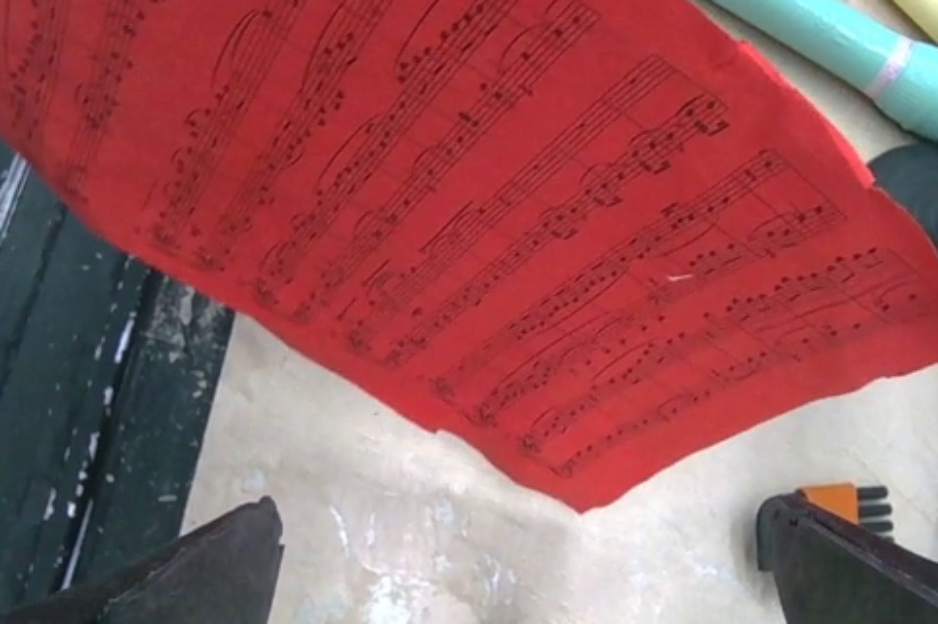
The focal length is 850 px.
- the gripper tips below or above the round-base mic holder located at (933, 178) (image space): below
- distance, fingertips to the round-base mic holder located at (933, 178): 0.399 m
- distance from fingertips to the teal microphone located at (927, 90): 0.409 m
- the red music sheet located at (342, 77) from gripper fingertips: 0.117 m
